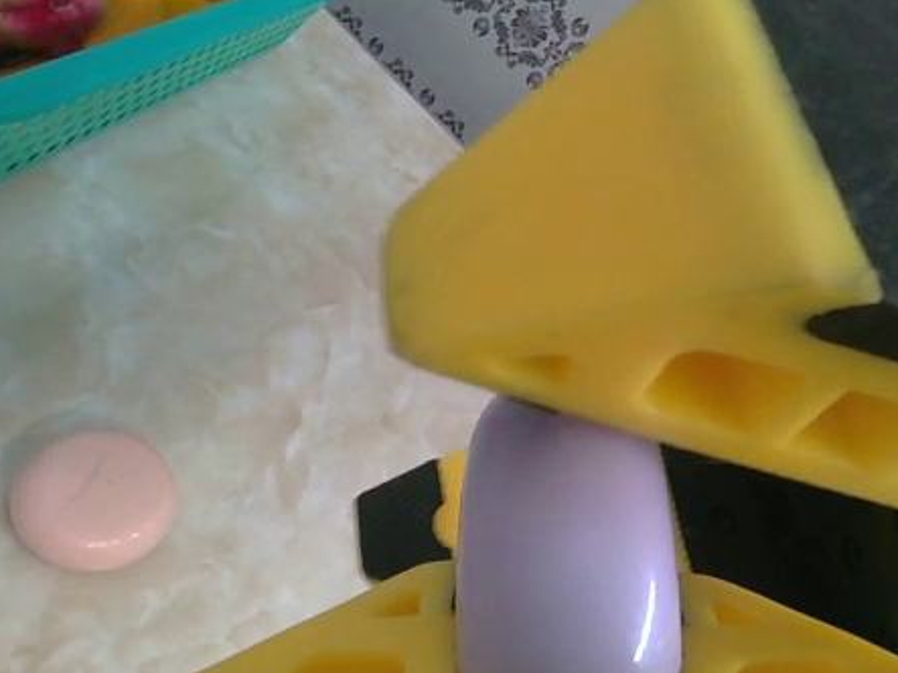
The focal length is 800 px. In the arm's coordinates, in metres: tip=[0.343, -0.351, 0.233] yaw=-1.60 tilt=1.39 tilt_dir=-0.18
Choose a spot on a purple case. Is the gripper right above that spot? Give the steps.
Purple case: at (558, 524)
Spot straight below the gripper: (571, 618)
Offset right in the image ≈ -0.020 m
Offset up in the image ≈ -0.010 m (measured in the arm's xy plane; from this camera angle, the point appears above the landing spot)
Image right, in the arm's axes = (cos(yaw), sin(yaw)) = (cos(-1.60), sin(-1.60)) = (-0.029, -1.000)
Image up, in the arm's axes = (-sin(yaw), cos(yaw)) = (1.000, -0.029)
Move = offset right · image right + offset up · image up = -0.020 · (-0.029, -1.000) + (-0.010) · (1.000, -0.029) = (-0.009, 0.020) m
Goal = tip + move = (0.343, -0.351) + (-0.009, 0.020) = (0.334, -0.331) m
Length of the move = √((-0.009)² + 0.020²) = 0.022 m
Lined up (within 0.02 m)? 0.022 ≥ 0.02, so no
